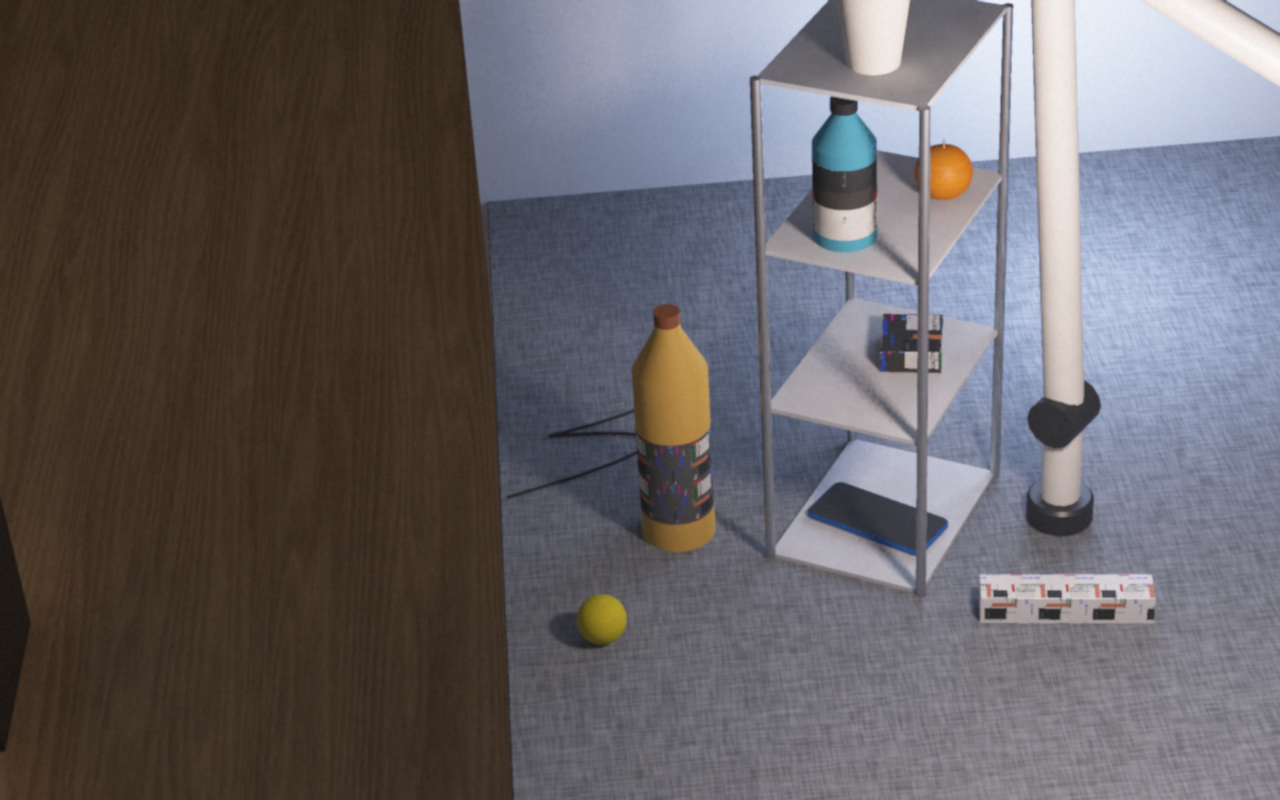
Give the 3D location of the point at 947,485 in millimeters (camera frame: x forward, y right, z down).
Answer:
(3135, 374, 104)

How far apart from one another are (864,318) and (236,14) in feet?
11.41

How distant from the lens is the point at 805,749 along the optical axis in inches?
108.94

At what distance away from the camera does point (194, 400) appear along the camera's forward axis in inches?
190.35

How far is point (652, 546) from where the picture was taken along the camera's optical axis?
3.08 metres

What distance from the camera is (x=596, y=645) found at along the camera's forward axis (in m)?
2.93

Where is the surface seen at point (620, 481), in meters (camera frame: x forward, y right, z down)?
(3.189, -0.024, 0.101)

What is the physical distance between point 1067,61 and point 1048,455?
1.657 feet

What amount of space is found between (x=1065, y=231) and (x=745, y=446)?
57.3 centimetres

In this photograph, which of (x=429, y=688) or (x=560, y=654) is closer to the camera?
(x=560, y=654)

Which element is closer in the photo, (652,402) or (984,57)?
(652,402)

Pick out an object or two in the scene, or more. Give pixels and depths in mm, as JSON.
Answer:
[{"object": "ball", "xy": [601, 619], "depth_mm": 2895}, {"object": "box", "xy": [1066, 598], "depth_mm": 2896}]

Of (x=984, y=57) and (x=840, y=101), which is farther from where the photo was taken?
(x=984, y=57)

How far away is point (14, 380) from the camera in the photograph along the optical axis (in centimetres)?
492.6

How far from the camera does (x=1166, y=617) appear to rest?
9.566ft

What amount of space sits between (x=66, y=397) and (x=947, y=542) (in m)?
2.33

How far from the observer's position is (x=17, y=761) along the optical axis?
4.02 meters

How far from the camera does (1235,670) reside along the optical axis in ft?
9.30
